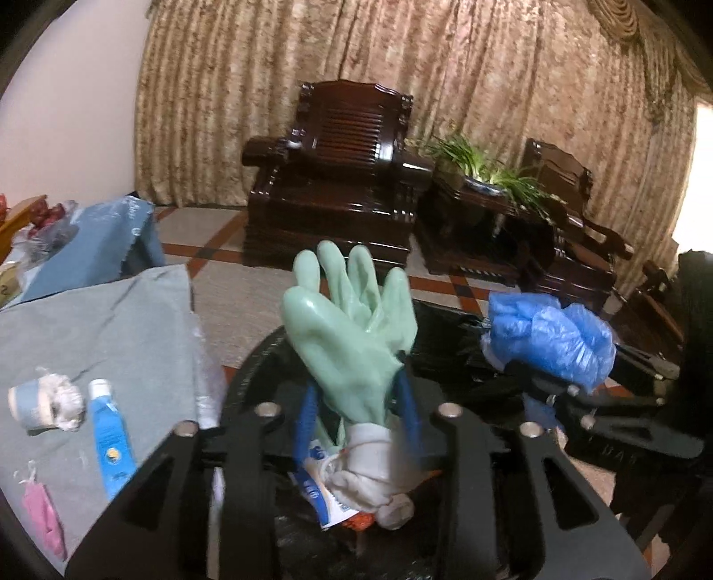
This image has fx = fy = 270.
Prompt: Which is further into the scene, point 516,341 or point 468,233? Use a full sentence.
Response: In terms of distance to the camera, between point 516,341 and point 468,233 the larger belongs to point 468,233.

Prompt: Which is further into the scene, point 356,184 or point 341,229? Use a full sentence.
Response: In terms of distance to the camera, between point 356,184 and point 341,229 the larger belongs to point 356,184.

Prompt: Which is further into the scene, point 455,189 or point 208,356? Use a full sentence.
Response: In terms of distance to the camera, between point 455,189 and point 208,356 the larger belongs to point 455,189.

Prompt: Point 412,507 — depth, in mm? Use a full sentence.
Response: Relative to the camera, point 412,507 sits at a depth of 253mm.

